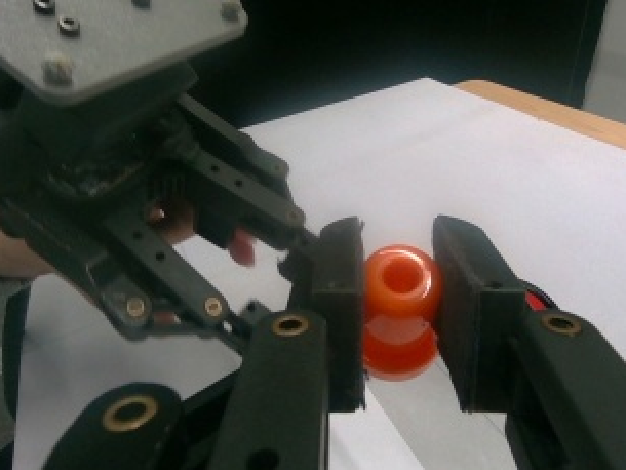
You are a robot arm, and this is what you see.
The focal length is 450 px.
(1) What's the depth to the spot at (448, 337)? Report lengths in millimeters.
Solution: 85 mm
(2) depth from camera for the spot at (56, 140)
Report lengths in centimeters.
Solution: 12.6 cm
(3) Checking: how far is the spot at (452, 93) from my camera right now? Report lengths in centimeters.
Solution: 55.0 cm
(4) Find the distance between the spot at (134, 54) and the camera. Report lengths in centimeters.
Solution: 11.0 cm
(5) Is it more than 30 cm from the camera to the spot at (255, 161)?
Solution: no
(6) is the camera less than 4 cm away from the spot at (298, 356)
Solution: no
